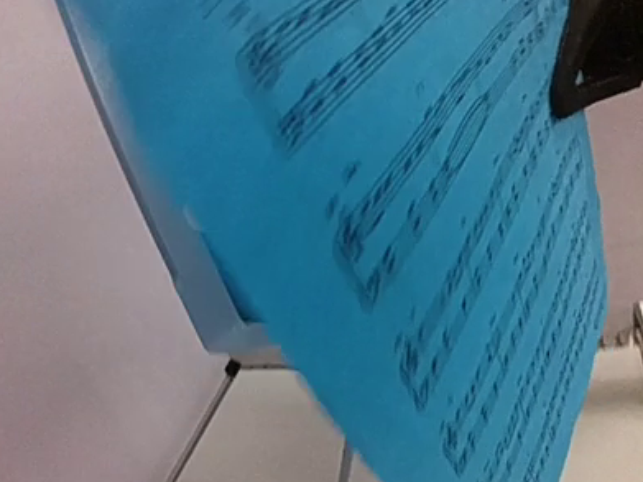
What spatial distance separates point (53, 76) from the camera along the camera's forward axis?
2.324ft

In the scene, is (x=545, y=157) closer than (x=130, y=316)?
Yes

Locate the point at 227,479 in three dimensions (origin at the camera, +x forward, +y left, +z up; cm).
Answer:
(78.0, 14.3, -35.5)

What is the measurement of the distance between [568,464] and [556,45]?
586 millimetres

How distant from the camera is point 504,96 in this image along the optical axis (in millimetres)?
174

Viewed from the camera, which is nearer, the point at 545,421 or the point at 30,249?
the point at 545,421

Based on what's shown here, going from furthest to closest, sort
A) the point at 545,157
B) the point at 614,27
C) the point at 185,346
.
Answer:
the point at 185,346
the point at 614,27
the point at 545,157

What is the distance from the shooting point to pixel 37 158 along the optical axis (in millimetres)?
671

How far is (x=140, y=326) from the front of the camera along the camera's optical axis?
2.697 feet

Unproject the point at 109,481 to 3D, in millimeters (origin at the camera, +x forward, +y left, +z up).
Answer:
(693, 299, -329)

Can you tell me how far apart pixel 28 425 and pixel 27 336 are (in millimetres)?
109

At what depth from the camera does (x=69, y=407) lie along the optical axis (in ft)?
2.170

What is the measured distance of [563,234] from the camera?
215mm

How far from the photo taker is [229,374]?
1.035m

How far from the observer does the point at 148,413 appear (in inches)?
31.54

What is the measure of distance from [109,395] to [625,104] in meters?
0.823

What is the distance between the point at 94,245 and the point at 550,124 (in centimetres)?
68.6

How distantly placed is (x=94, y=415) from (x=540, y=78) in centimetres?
70.4

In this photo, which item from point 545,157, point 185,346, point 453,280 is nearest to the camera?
point 453,280

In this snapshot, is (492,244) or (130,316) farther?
(130,316)

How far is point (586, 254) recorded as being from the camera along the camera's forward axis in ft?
0.789

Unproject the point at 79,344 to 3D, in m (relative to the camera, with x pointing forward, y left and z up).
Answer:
(0.699, 0.326, -0.136)

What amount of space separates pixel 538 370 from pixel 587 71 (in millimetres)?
149
